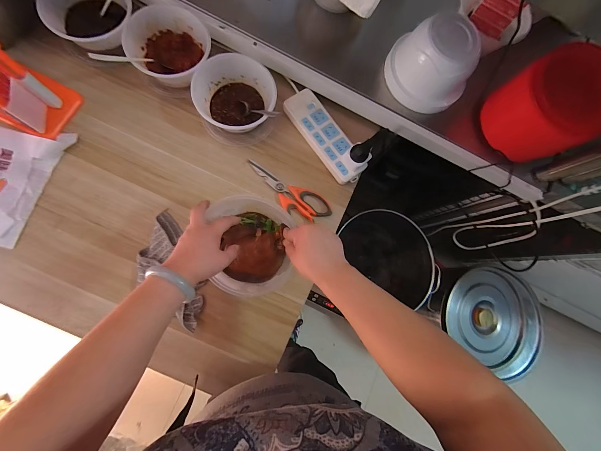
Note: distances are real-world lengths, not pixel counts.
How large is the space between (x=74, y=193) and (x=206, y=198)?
248 millimetres

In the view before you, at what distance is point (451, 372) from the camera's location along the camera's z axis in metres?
0.255

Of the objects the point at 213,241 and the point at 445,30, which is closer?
the point at 213,241

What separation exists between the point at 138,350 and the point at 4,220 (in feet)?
1.567

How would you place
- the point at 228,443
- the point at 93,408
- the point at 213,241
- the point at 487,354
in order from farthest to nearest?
the point at 487,354 → the point at 213,241 → the point at 93,408 → the point at 228,443

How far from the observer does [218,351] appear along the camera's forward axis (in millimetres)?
522

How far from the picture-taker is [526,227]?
83.3cm

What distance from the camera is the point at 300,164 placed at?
606 millimetres

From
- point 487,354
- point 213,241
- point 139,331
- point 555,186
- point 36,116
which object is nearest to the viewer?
point 139,331

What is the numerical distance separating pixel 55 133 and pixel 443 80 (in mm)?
795

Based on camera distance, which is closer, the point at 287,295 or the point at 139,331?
the point at 139,331

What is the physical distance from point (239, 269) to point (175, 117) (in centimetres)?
37.6

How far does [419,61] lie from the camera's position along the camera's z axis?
54.9 centimetres

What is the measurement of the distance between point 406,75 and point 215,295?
0.627 m

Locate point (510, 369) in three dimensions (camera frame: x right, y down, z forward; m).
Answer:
(0.771, 0.527, 0.956)

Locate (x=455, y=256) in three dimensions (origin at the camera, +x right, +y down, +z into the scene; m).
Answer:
(0.781, 0.154, 1.315)

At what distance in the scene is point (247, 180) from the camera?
580 millimetres

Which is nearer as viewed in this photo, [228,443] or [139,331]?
[228,443]

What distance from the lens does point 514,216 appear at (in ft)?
2.386

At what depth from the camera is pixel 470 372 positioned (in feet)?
0.832

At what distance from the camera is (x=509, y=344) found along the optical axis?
97.4 cm

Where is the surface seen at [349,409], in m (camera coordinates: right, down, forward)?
(0.044, 0.166, 0.236)

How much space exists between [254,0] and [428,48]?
531 millimetres
